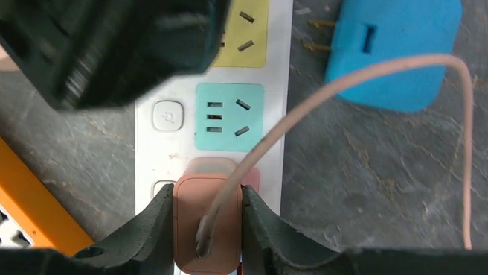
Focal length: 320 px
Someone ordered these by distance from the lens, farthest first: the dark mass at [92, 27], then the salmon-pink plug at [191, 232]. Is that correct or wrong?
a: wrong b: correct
a: wrong

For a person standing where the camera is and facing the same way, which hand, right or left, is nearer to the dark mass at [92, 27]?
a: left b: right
a: left

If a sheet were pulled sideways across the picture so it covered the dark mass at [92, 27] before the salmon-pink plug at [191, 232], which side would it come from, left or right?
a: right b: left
b: left

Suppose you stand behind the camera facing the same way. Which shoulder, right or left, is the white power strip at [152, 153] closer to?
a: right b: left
b: left

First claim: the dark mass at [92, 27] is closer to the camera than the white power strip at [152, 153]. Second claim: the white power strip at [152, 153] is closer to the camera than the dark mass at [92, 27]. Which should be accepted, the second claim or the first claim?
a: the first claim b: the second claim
a: the first claim

